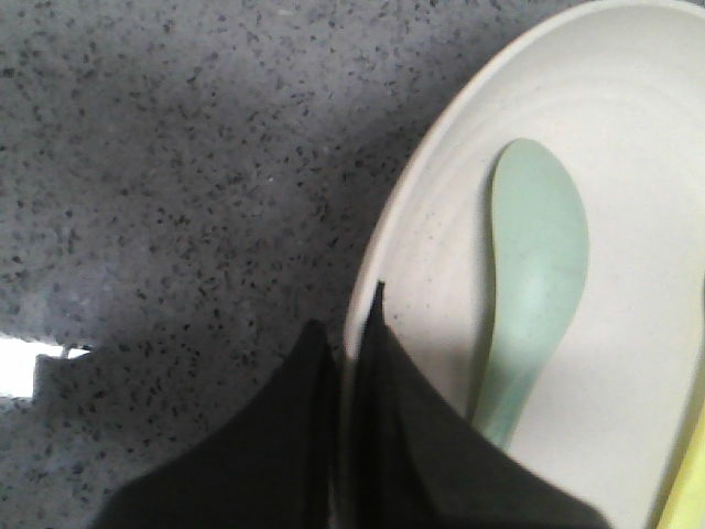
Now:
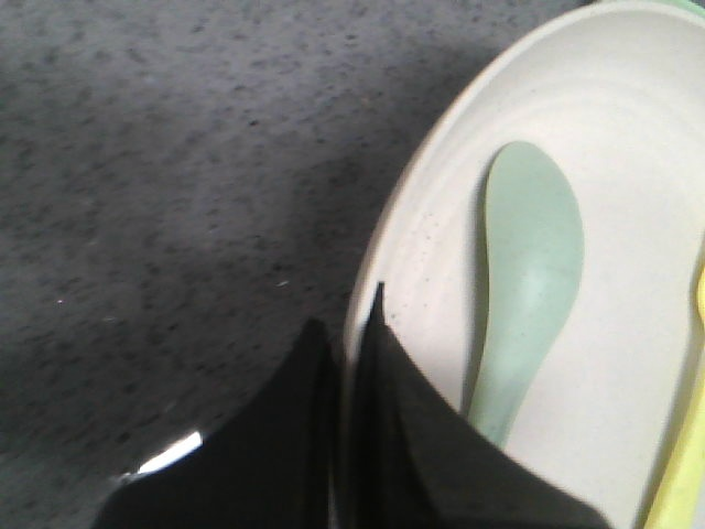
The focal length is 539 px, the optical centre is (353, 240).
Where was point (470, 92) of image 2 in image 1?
moved
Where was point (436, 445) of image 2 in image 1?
on the gripper
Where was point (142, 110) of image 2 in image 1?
hidden
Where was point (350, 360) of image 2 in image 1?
on the gripper
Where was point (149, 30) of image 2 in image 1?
out of view
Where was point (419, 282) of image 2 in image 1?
moved
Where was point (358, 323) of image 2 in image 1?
moved
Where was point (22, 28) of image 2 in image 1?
out of view
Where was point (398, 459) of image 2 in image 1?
on the gripper
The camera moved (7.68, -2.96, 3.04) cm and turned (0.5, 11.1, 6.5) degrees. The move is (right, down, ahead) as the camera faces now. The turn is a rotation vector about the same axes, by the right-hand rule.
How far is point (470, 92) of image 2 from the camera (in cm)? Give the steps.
In image 1: it moved, so can't triangulate
Depth ≈ 12.5 cm
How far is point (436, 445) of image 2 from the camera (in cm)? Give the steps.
In image 1: it moves with the camera, so can't triangulate
Depth ≈ 7.3 cm
